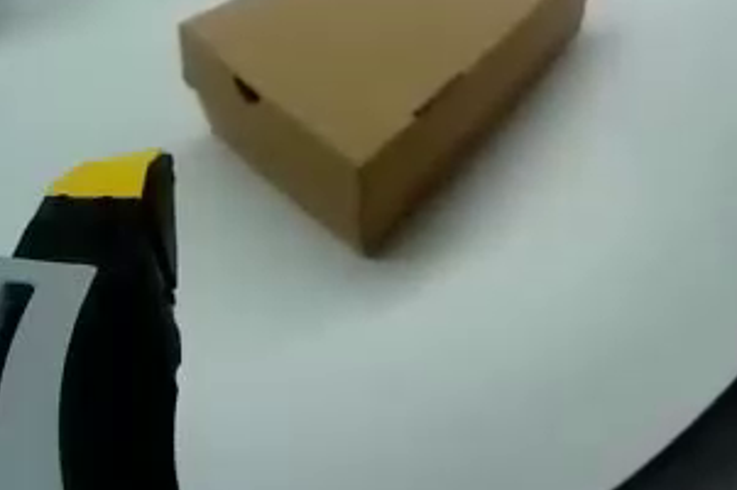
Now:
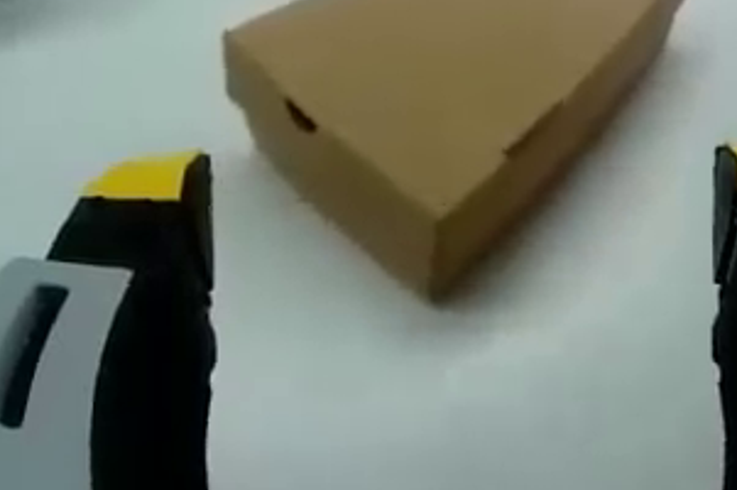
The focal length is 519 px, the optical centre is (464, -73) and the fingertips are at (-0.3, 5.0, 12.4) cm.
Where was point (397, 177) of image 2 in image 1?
[325, 133]
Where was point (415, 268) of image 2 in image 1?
[348, 220]
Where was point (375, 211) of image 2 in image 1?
[312, 170]
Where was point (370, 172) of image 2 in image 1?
[305, 132]
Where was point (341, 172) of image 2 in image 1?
[282, 139]
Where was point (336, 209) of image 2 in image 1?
[282, 178]
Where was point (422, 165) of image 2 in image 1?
[347, 123]
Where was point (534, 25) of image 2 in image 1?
[445, 10]
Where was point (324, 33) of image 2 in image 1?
[265, 20]
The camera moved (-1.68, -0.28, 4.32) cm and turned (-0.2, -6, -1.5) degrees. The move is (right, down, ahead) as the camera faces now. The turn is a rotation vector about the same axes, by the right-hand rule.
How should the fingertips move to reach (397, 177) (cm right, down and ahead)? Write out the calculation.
Match in image 1: (325, 133)
Lens distortion: large, but it has little effect on this depth
With the camera's turn undone = (325, 133) rotated by (0.2, 6, 1.5) degrees = (377, 123)
Parallax in y = 123 - 177 = -54 px
Pixels from centre = 123 - (-73) = 196 px
Depth = (focal length * move down - pixels from centre * move ahead) / parallax = (519 * (-0.28) - 196 * 4.32) / (-54) = (-145.32 - 846.72) / (-54) = -992.04 / (-54) = 18.4 cm
Right of the camera ≈ -2.6 cm
Down from the camera ≈ 9.7 cm
Offset = (right, down, depth) - fingertips = (-2.6, 9.7, 18.4) - (-0.3, 5.0, 12.4) = (-2.3, 4.7, 6.0) cm
Between the fingers? no
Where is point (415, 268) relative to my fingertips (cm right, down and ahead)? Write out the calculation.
Match in image 1: (348, 220)
Lens distortion: too large to triangulate
Estimated depth ≈ 19.2 cm
Right of the camera ≈ -2.2 cm
Down from the camera ≈ 15.0 cm
Offset = (right, down, depth) - fingertips = (-2.2, 15.0, 19.2) - (-0.3, 5.0, 12.4) = (-1.9, 10.0, 6.8) cm
Between the fingers? no
